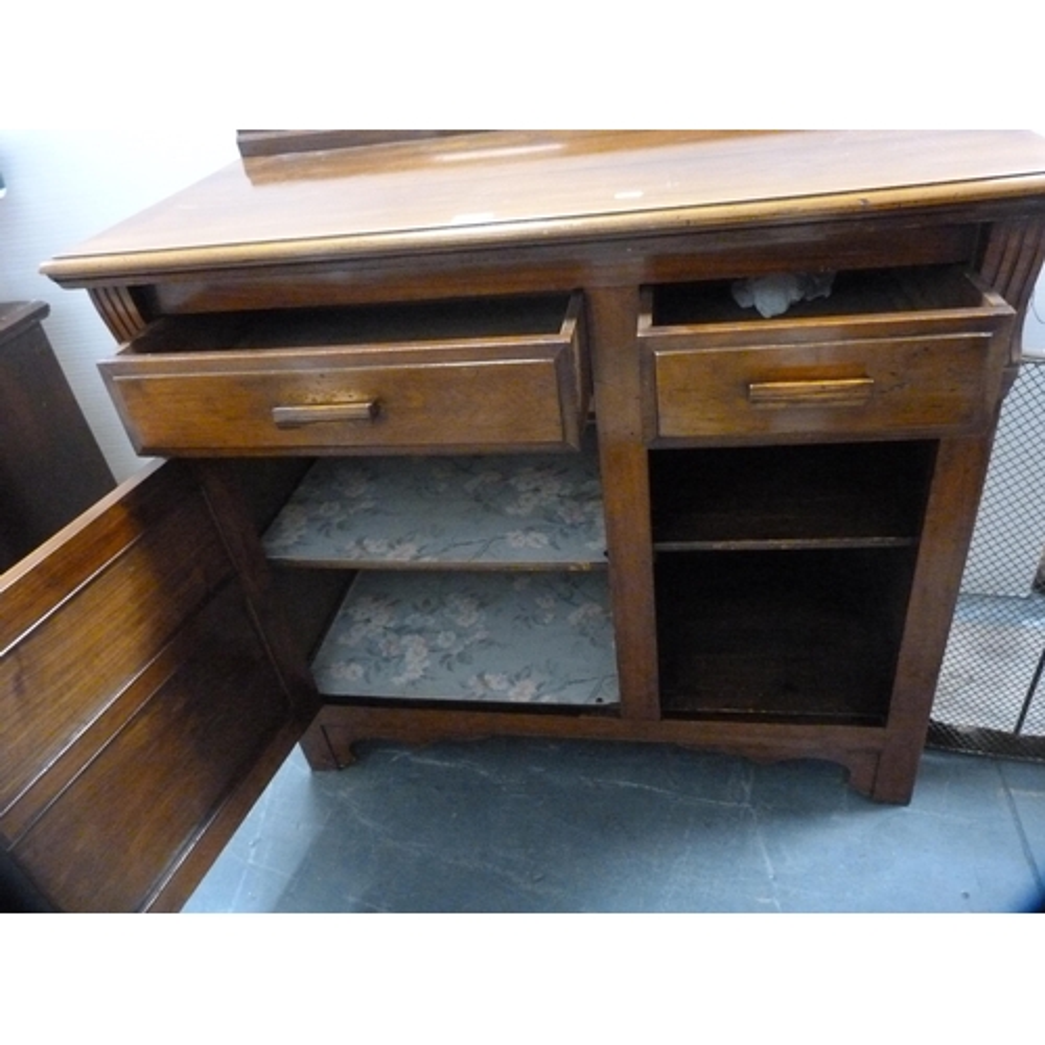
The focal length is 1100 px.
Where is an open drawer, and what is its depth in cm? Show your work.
Position in the image: (360, 379)
Edges: (109, 387), (582, 370)
Apparent size = √((582 - 109)² + (387 - 370)²) = 473 px
Real size ≈ 63.4 cm
Depth = focal length × real size / apparent size = 1100 × 63.4 / 473 = 147.4 cm
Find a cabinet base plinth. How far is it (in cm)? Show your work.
Position in the image: (544, 726)
Edges: (314, 722), (912, 768)
Apparent size = √((912 - 314)² + (768 - 722)²) = 600 px
Real size ≈ 105.9 cm
Depth = focal length × real size / apparent size = 1100 × 105.9 / 600 = 194.2 cm
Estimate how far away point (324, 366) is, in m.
1.436
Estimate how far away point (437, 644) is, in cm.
208.0
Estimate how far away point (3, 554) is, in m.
2.125
